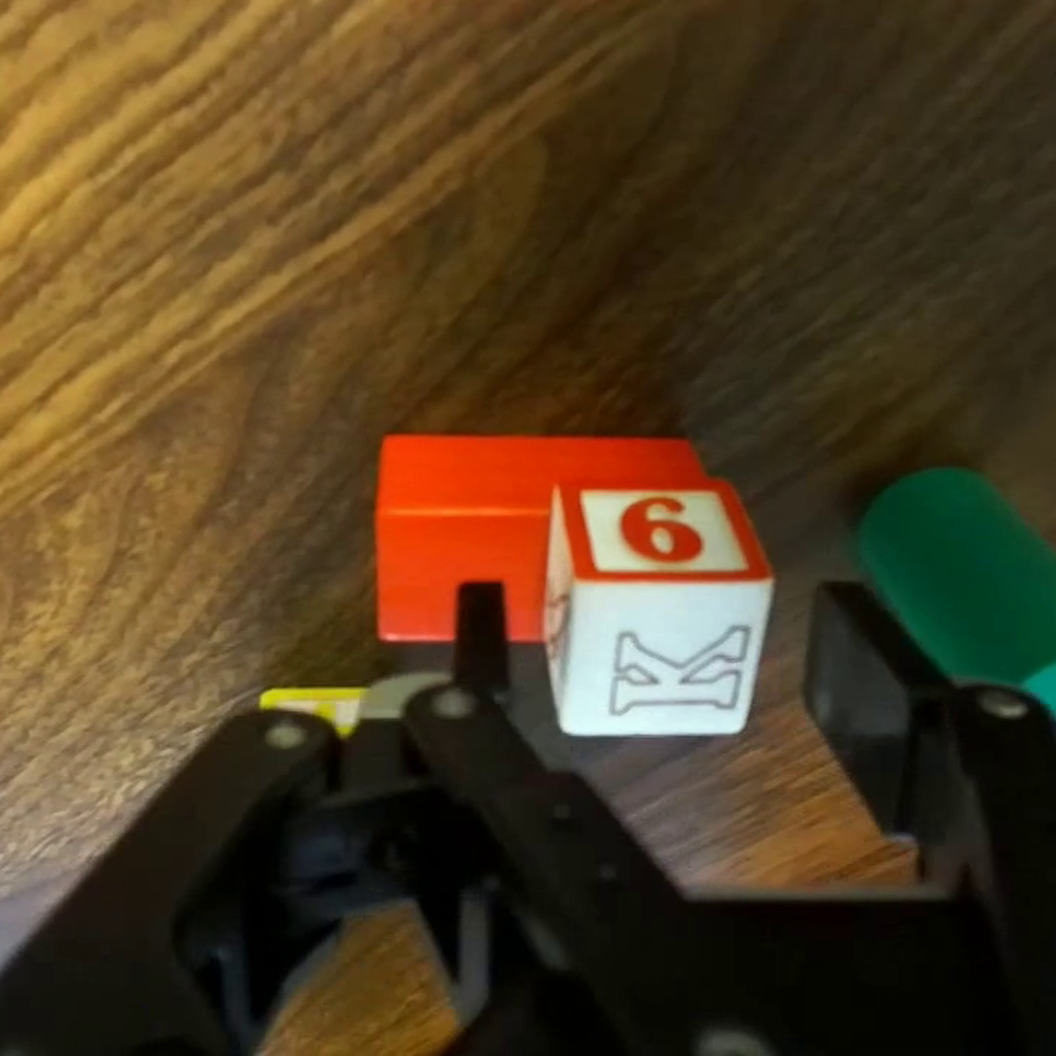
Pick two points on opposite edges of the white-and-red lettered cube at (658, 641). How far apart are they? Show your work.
Actual span ≈ 3.8 cm
Endpoints: (656, 491), (660, 734)
Apparent span = √((660 - 656)² + (734 - 491)²) = 243 px
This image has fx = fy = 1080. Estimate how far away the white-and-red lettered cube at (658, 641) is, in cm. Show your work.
Depth = focal length · actual span / apparent span = 1080 · 3.8 / 243 = 16.9 cm
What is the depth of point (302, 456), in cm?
20.9
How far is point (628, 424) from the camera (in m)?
0.21
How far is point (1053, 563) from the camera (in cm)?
18.6
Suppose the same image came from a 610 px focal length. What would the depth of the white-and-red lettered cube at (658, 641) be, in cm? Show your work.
Depth = focal length · actual span / apparent span = 610 · 3.8 / 243 = 9.5 cm
